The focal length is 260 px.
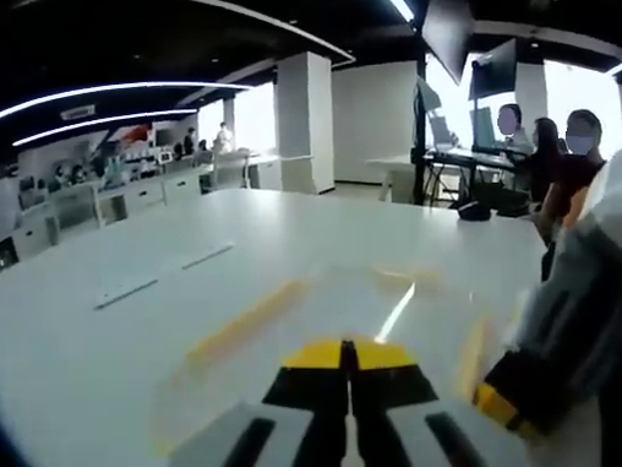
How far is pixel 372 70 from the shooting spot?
4.184m

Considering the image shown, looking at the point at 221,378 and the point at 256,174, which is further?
the point at 256,174

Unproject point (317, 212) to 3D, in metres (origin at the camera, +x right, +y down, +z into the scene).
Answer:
(0.018, -0.055, 0.687)

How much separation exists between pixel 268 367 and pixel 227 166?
272.7 centimetres

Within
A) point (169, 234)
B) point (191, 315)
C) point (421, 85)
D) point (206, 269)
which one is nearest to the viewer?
point (191, 315)

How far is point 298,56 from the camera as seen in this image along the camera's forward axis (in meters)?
3.969

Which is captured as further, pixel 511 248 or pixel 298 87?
pixel 298 87

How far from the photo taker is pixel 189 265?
16.75 inches

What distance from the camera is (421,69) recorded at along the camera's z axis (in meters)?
0.740

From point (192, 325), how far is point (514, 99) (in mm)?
4836

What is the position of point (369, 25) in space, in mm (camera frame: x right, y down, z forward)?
(775, -3232, 2965)

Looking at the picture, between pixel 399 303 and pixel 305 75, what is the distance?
4.716 m

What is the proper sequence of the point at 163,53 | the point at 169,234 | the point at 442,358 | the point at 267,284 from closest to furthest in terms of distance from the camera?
1. the point at 442,358
2. the point at 267,284
3. the point at 169,234
4. the point at 163,53

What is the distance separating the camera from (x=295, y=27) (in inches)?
113.21

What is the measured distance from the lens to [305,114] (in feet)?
13.842

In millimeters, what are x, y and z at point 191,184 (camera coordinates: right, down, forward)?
(-1205, -466, 2348)

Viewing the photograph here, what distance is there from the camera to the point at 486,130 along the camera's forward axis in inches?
46.59

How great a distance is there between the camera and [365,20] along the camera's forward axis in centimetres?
282.9

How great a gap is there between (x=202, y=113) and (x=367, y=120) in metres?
4.131

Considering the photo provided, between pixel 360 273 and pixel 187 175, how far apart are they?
2.442 metres

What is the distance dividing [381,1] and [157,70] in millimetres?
3985

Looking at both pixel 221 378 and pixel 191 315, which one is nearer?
pixel 221 378

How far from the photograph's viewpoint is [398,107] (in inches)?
163.55
